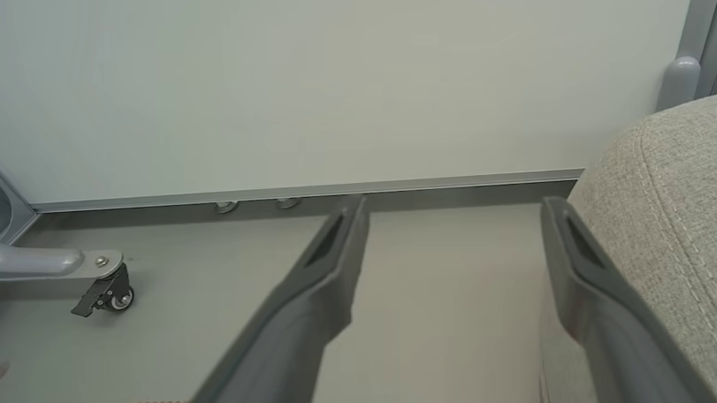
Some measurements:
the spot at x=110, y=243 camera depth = 78 cm.
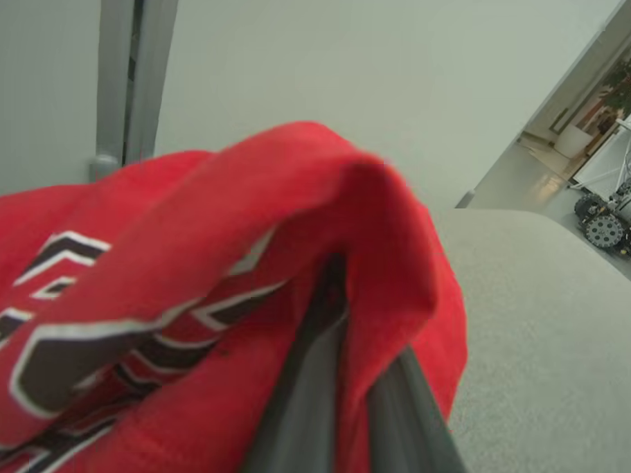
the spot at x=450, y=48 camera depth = 64 cm.
